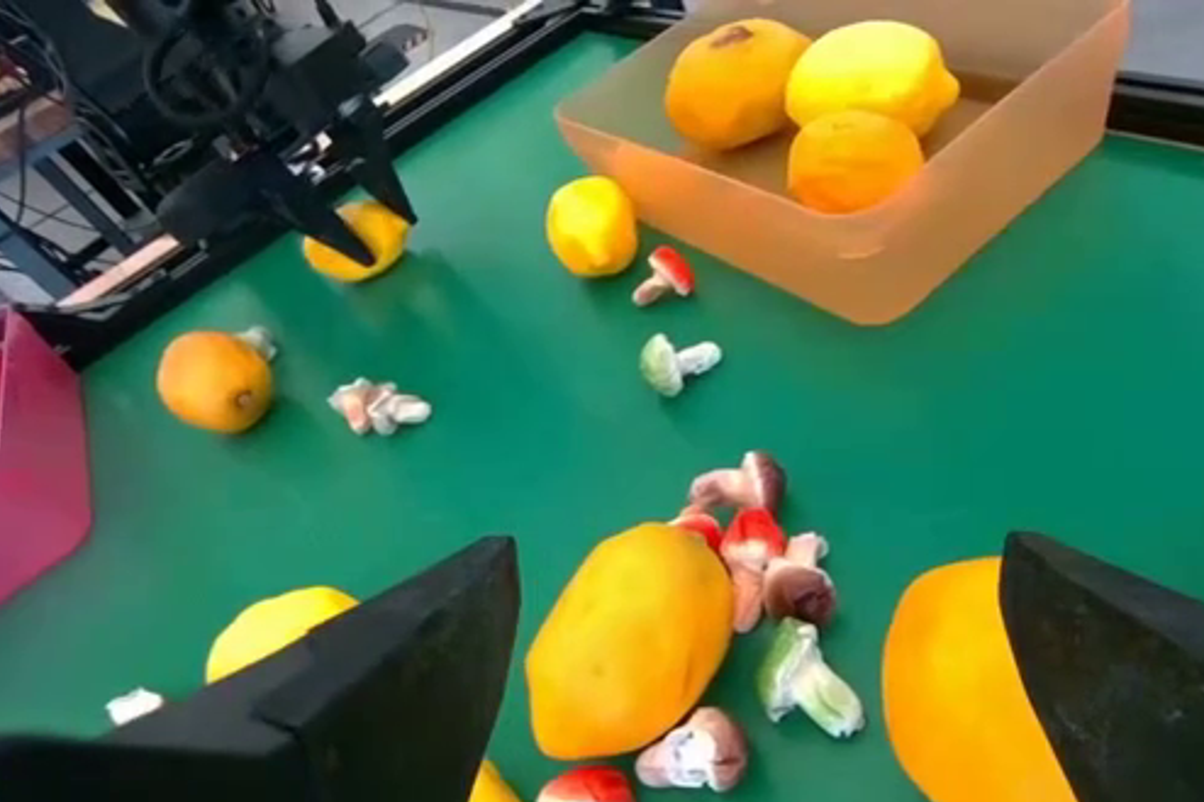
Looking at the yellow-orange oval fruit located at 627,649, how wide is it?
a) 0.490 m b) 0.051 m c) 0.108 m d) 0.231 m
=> b)
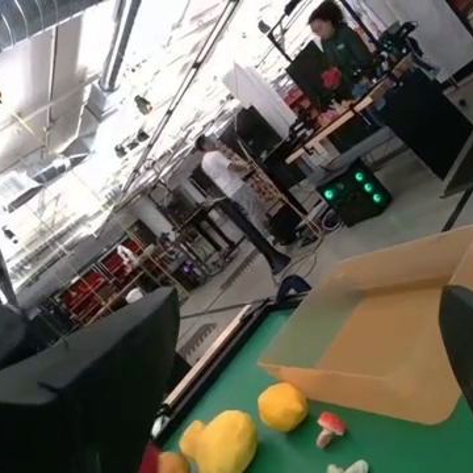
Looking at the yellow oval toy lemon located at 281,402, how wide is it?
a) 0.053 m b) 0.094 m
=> a)
